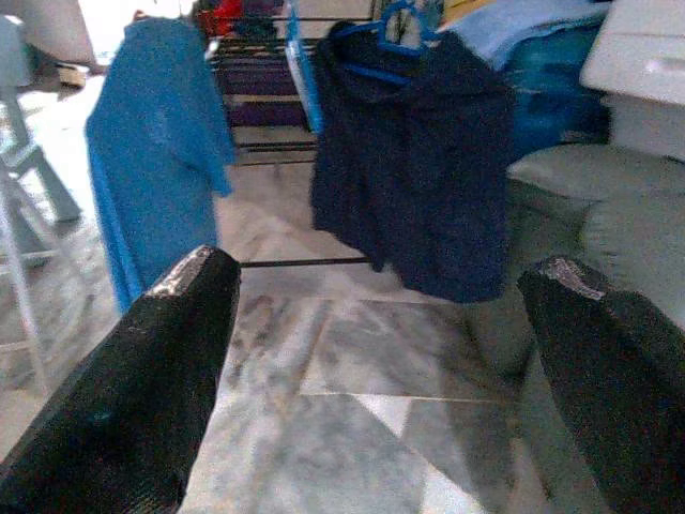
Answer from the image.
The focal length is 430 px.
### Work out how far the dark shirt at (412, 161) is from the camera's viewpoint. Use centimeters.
That's 61.8 centimeters.

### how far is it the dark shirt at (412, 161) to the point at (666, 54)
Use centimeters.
~38.8 centimeters

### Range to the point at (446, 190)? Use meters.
The camera is 0.608 meters from the point at (446, 190).

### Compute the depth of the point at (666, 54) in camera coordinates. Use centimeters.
The camera is 60.9 centimeters from the point at (666, 54).

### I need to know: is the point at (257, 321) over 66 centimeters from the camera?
yes

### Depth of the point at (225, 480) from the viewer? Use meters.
About 0.788 meters.

